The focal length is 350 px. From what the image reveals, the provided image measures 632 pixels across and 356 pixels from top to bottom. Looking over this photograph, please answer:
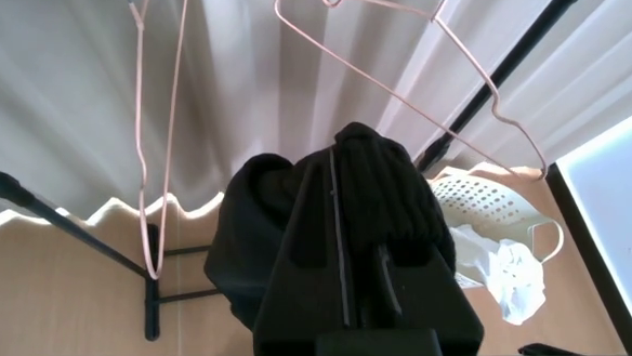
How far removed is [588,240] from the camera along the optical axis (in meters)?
1.52

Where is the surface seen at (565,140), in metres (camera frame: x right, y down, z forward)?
(1.021, -0.155, 1.429)

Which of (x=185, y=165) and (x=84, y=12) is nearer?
(x=84, y=12)

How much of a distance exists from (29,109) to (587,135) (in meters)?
1.84

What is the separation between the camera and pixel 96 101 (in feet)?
2.67

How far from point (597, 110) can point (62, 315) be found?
1.99 metres

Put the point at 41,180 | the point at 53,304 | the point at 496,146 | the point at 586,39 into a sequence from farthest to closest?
1. the point at 496,146
2. the point at 53,304
3. the point at 41,180
4. the point at 586,39

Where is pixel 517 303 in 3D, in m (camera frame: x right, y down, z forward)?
(0.600, 0.373, 1.042)

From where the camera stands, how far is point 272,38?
2.468ft

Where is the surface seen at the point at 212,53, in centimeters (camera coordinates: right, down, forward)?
(-18.6, -22.6, 64.4)

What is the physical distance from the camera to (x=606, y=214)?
56.33 inches

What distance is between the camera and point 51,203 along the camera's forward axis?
121.5 centimetres

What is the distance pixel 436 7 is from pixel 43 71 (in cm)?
77.1

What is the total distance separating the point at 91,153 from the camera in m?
0.97

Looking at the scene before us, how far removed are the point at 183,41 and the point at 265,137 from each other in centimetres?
41.1

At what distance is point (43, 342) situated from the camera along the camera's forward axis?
1167 millimetres

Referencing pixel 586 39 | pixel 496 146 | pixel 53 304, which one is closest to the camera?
pixel 586 39

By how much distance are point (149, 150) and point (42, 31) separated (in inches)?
16.96

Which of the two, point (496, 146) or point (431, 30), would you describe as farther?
point (496, 146)

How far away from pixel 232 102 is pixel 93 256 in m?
0.94

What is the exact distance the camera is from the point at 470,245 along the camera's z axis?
47.95 inches

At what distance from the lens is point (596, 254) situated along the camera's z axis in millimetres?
1487
